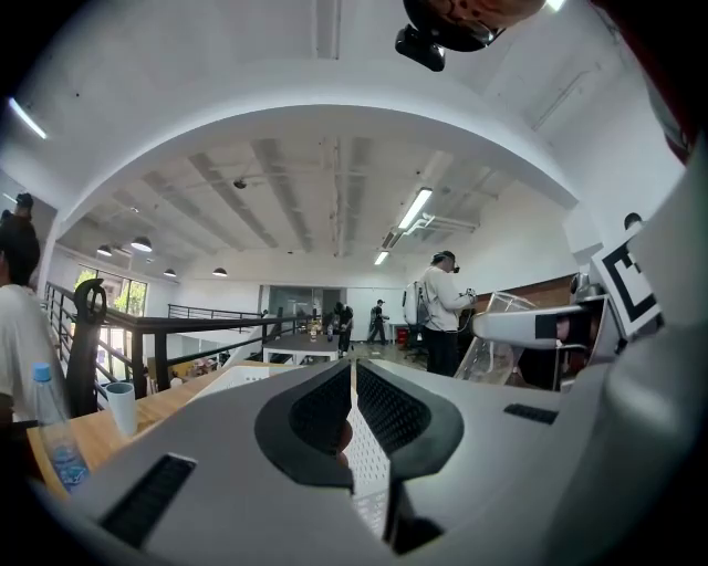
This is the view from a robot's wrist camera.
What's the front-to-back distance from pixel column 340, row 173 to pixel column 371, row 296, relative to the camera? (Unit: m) roughly 3.50 metres
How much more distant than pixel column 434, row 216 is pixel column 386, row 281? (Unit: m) roughly 3.23 metres
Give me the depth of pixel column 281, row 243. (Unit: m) roughly 5.84 metres
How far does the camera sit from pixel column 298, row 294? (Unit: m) roughly 5.78 metres
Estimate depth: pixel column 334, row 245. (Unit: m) roughly 5.45 metres
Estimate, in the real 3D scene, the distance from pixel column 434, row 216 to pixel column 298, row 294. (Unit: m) roughly 4.88 metres
